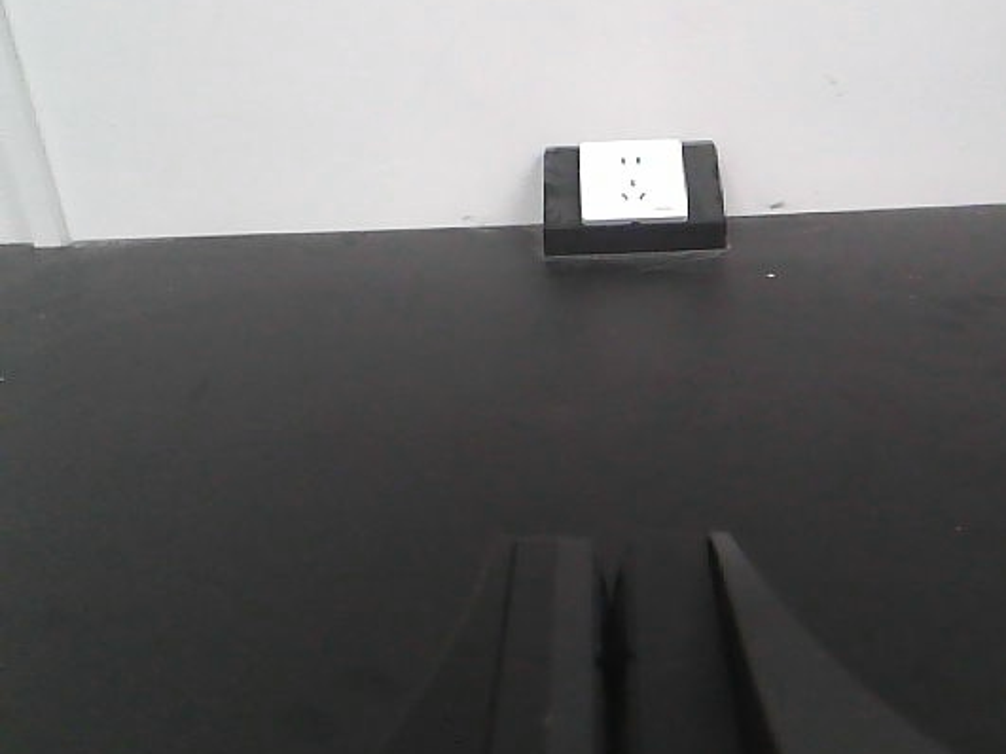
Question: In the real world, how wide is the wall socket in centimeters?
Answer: 8.5 centimetres

